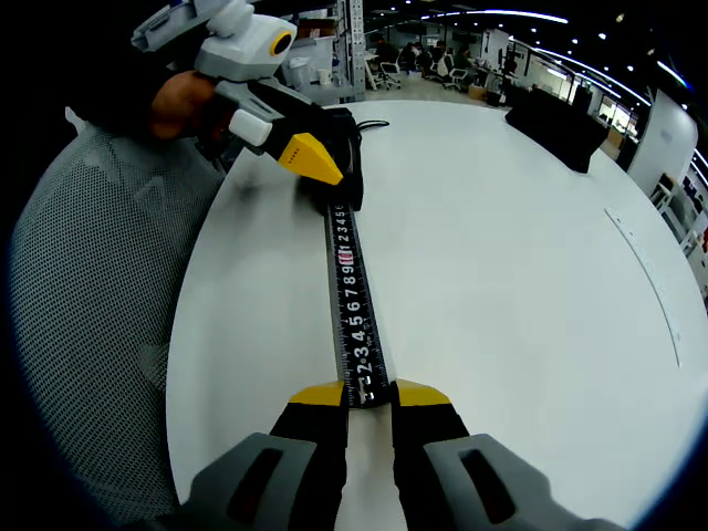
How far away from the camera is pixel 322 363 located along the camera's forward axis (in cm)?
13.4

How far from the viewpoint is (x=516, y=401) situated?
0.358 feet

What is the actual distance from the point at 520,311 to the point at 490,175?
0.615 feet

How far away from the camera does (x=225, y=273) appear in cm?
17.7

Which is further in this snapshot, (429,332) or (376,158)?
(376,158)

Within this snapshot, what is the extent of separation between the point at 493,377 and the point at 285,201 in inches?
9.43

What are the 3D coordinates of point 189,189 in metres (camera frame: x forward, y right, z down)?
(0.223, -0.219, -0.104)

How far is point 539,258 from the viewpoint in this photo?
171 mm

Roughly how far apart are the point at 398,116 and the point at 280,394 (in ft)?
1.507

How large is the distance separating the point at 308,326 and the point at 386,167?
201mm

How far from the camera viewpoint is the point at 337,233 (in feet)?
0.579

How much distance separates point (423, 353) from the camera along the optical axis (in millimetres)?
135

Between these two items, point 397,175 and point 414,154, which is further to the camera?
point 414,154

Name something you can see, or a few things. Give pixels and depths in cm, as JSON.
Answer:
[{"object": "case", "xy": [340, 133], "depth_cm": 16.3}, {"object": "blade", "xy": [352, 288], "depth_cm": 14.7}]

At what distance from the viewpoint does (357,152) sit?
6.87 inches

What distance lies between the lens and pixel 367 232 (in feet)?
0.637

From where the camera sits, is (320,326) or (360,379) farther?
(320,326)

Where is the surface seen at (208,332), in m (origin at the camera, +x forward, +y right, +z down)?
(0.146, -0.117, 0.046)
